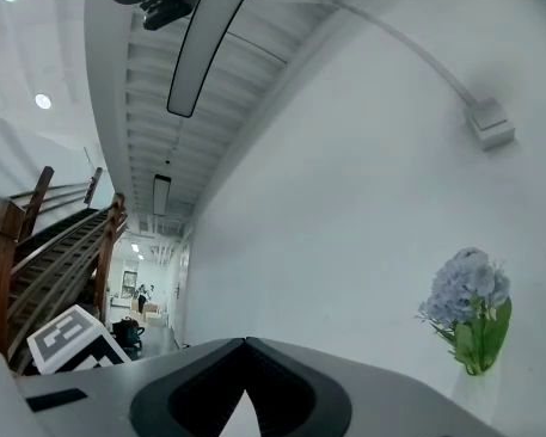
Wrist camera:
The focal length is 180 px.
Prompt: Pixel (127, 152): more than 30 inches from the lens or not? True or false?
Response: true

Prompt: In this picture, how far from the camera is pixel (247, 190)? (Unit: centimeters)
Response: About 120.8 centimeters from the camera.

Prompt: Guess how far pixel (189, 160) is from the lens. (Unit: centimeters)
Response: 207.3 centimeters or so.

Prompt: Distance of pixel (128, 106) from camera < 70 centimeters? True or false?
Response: false

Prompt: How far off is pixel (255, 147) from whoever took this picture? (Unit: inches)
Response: Estimated at 49.7 inches.

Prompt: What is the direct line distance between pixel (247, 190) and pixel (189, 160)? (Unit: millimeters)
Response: Best guess: 1329 millimeters.

